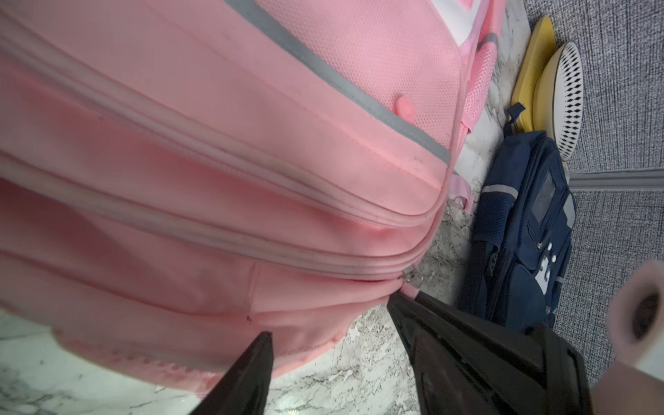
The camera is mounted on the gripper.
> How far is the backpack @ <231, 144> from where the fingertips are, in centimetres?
8.5 cm
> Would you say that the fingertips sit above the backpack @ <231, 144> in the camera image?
no
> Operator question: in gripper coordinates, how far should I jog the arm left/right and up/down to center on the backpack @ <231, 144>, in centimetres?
4.1 cm to the left, then 6.8 cm up
